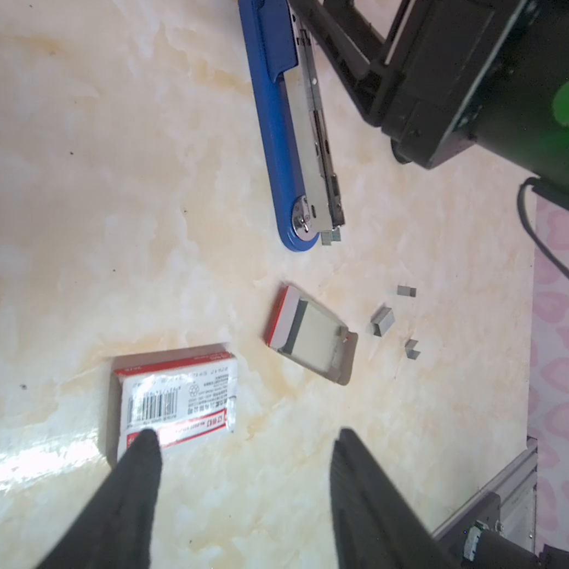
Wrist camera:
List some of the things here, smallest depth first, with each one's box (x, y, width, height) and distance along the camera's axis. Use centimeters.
red and white box: [113, 345, 124, 115]; 18.7 cm
silver staple block: [372, 306, 23, 31]; 31.4 cm

